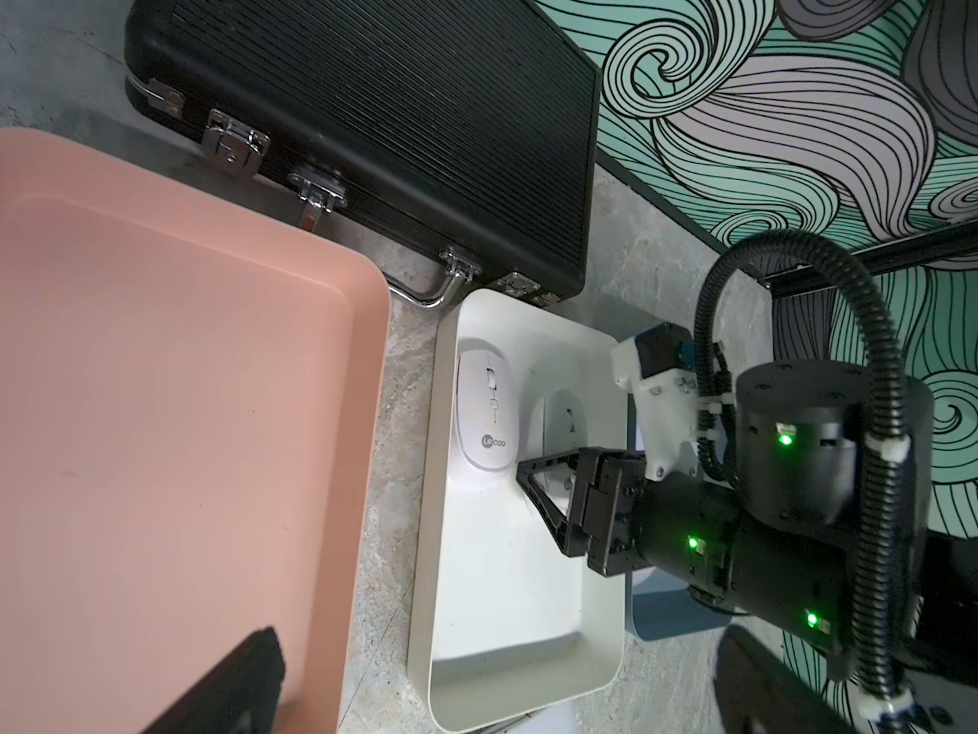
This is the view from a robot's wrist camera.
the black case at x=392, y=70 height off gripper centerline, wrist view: 5 inches up
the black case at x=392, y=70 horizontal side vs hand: Left
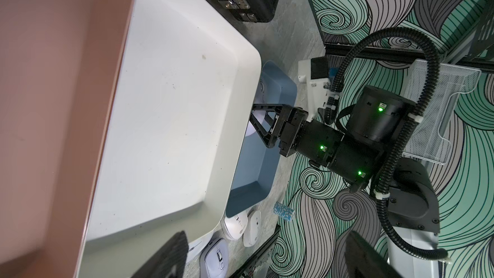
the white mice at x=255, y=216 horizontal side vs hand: Left
